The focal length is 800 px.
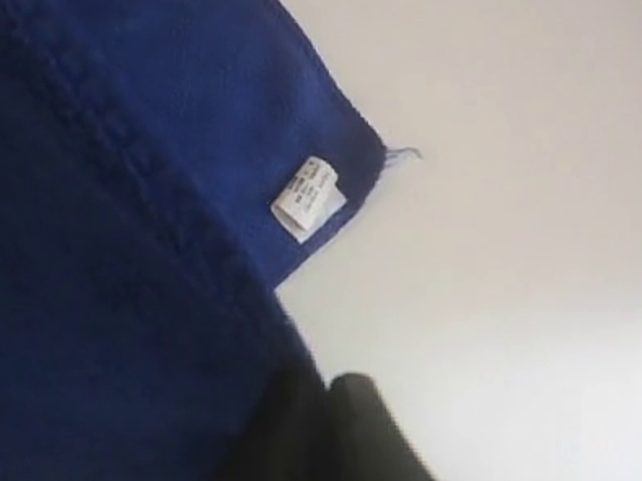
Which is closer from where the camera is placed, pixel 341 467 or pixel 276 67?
pixel 341 467

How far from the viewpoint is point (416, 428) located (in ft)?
0.92

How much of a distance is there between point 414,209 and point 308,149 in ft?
0.17

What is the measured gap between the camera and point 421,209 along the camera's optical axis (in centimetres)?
30.4

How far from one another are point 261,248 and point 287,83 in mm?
61

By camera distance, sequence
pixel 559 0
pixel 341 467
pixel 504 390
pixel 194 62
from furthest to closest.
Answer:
pixel 559 0 → pixel 504 390 → pixel 194 62 → pixel 341 467

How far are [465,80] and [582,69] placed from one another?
0.08m

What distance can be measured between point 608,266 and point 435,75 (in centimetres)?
11.4

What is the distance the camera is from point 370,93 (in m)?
0.30

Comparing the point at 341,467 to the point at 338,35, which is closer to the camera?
the point at 341,467

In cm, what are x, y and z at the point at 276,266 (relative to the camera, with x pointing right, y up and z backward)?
(-1.5, -0.9, -26.4)

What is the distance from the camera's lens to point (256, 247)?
0.857 ft

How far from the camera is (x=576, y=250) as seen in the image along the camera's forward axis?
1.128 feet

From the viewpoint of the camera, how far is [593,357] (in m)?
0.33

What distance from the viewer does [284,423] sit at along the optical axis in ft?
0.32

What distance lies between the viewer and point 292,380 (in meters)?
0.11

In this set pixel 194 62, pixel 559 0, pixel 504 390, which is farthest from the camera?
pixel 559 0

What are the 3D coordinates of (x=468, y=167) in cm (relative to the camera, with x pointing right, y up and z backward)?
(5.9, 2.9, -32.1)

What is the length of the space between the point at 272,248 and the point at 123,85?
2.77 inches

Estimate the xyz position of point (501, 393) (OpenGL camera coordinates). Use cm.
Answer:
(6.8, -5.8, -30.4)

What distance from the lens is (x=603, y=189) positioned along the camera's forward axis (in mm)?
362
